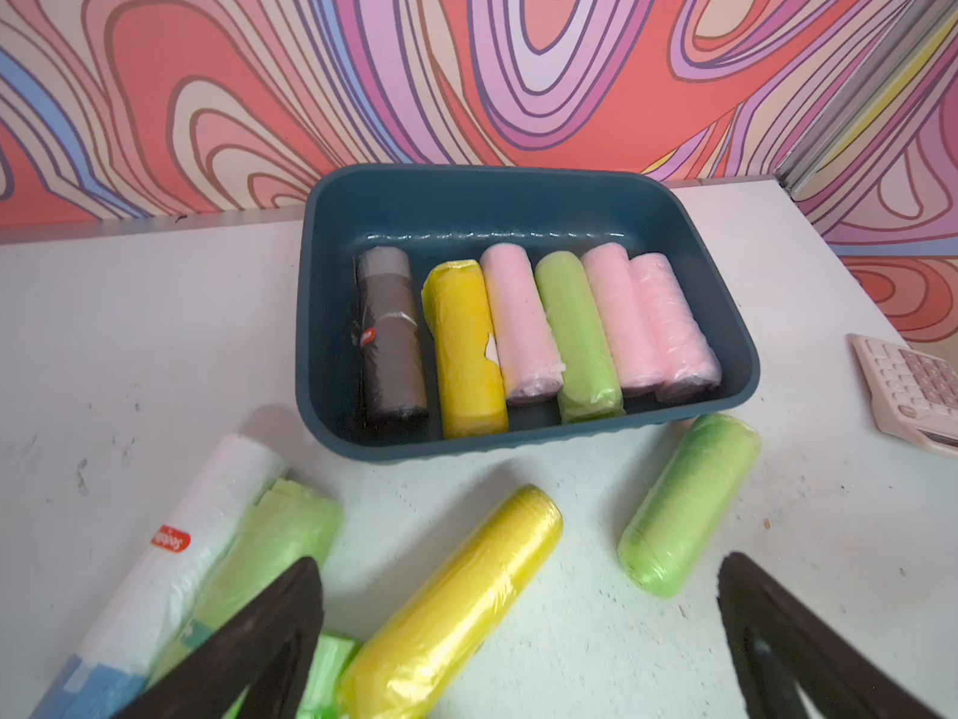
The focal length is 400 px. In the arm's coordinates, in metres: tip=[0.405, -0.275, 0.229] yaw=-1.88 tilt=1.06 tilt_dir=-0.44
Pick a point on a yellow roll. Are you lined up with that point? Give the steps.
Yellow roll: at (455, 597)
Going straight down, the gripper lands at: (452, 611)
Offset right in the image ≈ 0.001 m
Offset up in the image ≈ 0.007 m
Image right, in the arm's axes = (cos(yaw), sin(yaw)) = (cos(-1.88), sin(-1.88)) = (-0.304, -0.953)
Image up, in the arm's axes = (-sin(yaw), cos(yaw)) = (0.953, -0.304)
Move = offset right * image right + offset up * image up = 0.001 * (-0.304, -0.953) + 0.007 * (0.953, -0.304) = (0.006, -0.003) m
New position = tip + move = (0.405, -0.275) + (0.006, -0.003) = (0.411, -0.278) m
Distance to move = sqrt(0.006^2 + (-0.003)^2) = 0.007 m
Lined up (within 0.02 m)? 0.007 < 0.02, so yes
